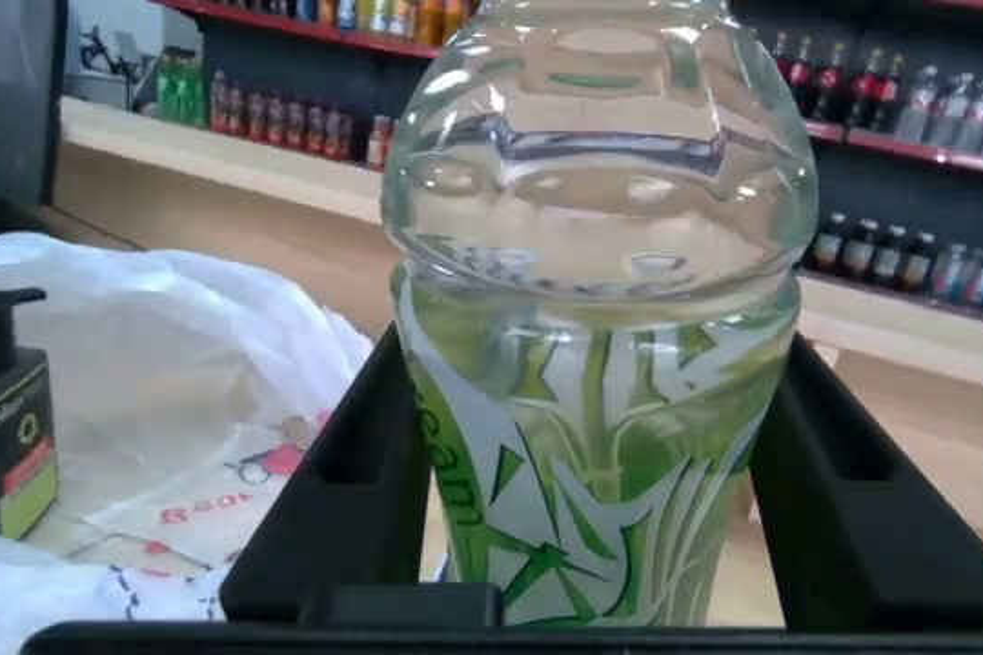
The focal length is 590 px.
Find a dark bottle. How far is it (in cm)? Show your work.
Pixel: (829, 75)
Edge pixels: (821, 118), (830, 53)
Apparent size = √((830 - 821)² + (118 - 53)²) = 66 px
True size ≈ 18.7 cm
Distance from the camera = focal length × true size / apparent size = 590 × 18.7 / 66 = 167.2 cm
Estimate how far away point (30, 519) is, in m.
0.319
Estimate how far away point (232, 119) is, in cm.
191.9
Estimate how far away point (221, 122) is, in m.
1.916
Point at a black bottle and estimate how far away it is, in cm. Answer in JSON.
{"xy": [8, 417], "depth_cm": 28.9}
